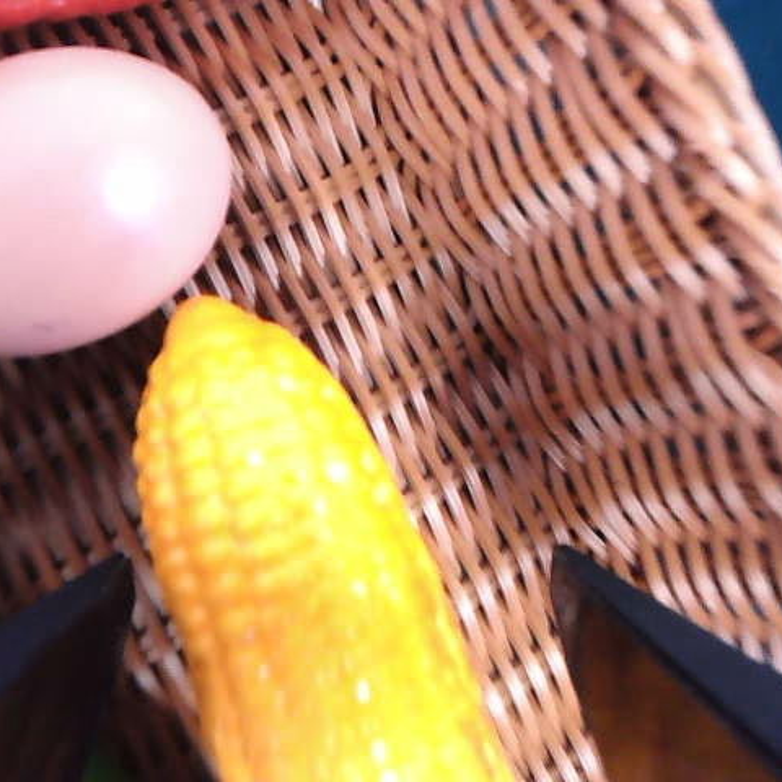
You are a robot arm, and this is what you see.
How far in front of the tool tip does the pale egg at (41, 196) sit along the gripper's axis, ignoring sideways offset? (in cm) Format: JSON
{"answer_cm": 0.7}
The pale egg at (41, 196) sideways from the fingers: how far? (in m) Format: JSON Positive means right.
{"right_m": -0.046}
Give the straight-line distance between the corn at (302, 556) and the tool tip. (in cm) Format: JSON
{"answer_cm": 1.9}
